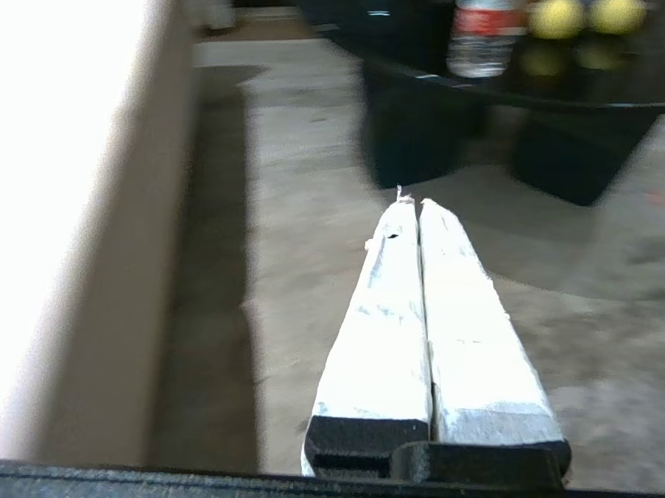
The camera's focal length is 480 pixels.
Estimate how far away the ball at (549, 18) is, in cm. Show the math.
Actual size ~ 8.1 cm
Edge pixels: (531, 18), (583, 18)
Size in pixels = 583 - 531 = 52 px
Depth = focal length * actual size / size in pixels = 480 * 8.1 / 52 = 74.8 cm
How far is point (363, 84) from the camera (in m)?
0.975
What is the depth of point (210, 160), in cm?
122.5
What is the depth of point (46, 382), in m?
0.347
